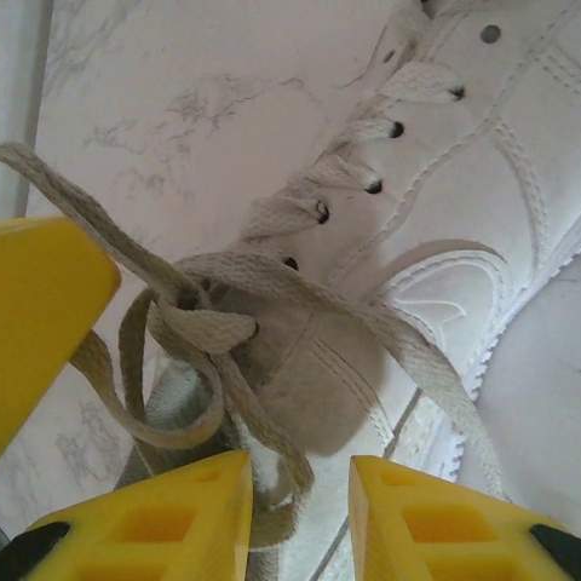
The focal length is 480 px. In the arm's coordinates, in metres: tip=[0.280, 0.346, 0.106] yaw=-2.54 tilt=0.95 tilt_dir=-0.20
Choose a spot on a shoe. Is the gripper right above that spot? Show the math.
Shoe: at (510, 124)
Where the gripper would land: (312, 476)
Error right in the picture ≈ 0.035 m
Error up in the picture ≈ 0.073 m
Picture right, in the arm's axes = (cos(yaw), sin(yaw)) = (cos(-2.54), sin(-2.54)) = (-0.824, -0.566)
Picture up, in the arm's axes = (-sin(yaw), cos(yaw)) = (0.566, -0.824)
Move = error right × picture right + error up × picture up = 0.035 × (-0.824, -0.566) + 0.073 × (0.566, -0.824) = (0.012, -0.080) m
Goal = tip + move = (0.280, 0.346) + (0.012, -0.080) = (0.292, 0.266) m
Length of the move = √(0.012² + (-0.080)²) = 0.081 m
Lined up (within 0.02 m)? 0.081 ≥ 0.02, so no
